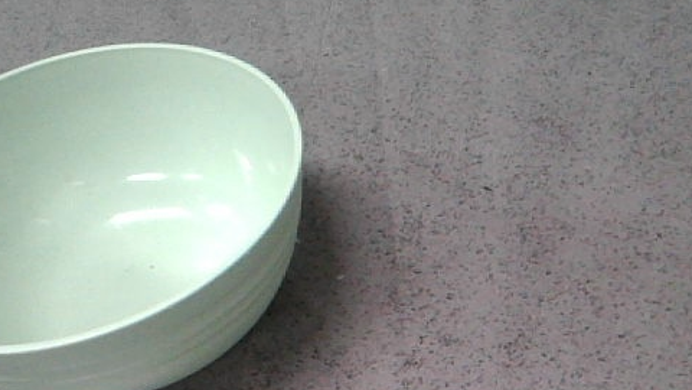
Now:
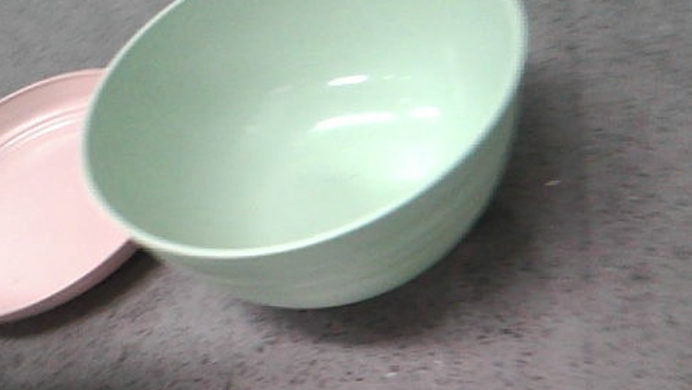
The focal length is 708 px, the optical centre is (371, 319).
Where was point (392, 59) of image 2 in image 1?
[188, 160]
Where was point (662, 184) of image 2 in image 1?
[432, 279]
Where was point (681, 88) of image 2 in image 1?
[448, 197]
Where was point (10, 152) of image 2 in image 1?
out of view
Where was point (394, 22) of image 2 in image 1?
[188, 127]
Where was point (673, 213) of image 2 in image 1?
[441, 305]
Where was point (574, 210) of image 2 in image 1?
[357, 302]
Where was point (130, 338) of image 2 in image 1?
out of view
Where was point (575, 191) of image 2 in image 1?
[359, 285]
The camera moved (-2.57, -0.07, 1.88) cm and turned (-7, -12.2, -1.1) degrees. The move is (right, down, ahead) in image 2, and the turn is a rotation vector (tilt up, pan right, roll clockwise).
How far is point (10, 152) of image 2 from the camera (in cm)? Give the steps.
Match in image 1: out of view, so can't triangulate
Depth by eye: about 47.9 cm
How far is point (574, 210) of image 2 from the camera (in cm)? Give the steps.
Match in image 1: (357, 302)
Lens distortion: small
With the camera's turn undone = (357, 302) rotated by (7, 12.2, 1.1) degrees = (512, 214)
Parallax in x = 512 - 574 = -62 px
Pixels from centre = 512 - 371 = 141 px
Depth = (focal length * move right - pixels from centre * move ahead) / parallax = (708 * (-2.57) - 141 * 1.88) / (-62) = (-1819.56 - 265.08) / (-62) = -2084.64 / (-62) = 33.6 cm
